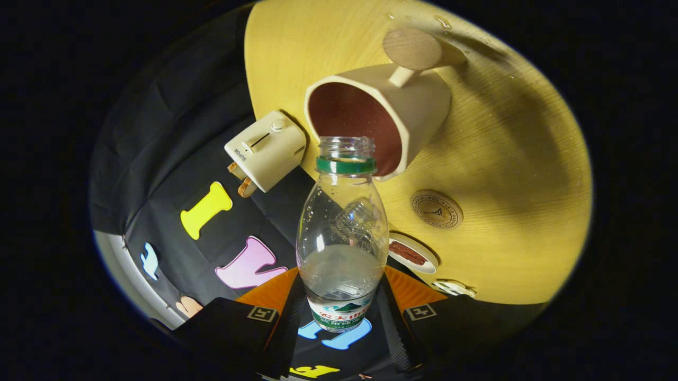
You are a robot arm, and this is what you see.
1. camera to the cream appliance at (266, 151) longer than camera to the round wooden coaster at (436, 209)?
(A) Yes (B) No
(A)
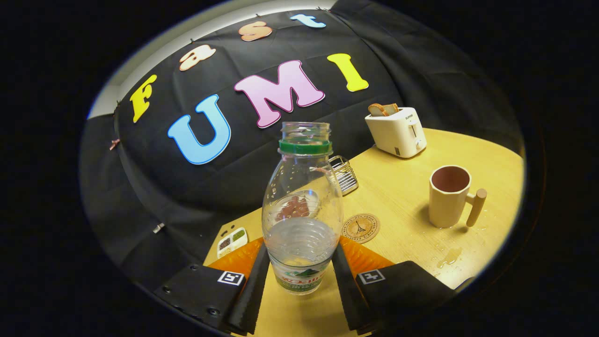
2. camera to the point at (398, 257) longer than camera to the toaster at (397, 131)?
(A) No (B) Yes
(A)
